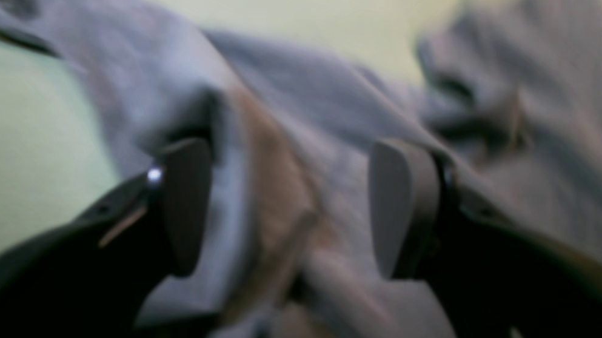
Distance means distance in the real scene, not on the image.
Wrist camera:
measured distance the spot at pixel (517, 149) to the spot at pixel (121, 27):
29.2 cm
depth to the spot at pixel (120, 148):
21.4 cm
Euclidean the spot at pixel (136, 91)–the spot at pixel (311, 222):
15.2 cm
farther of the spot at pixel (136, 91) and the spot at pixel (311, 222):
the spot at pixel (136, 91)
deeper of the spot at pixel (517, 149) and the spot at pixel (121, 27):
the spot at pixel (121, 27)
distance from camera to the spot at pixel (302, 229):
19.0 cm
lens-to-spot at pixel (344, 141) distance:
21.3 cm
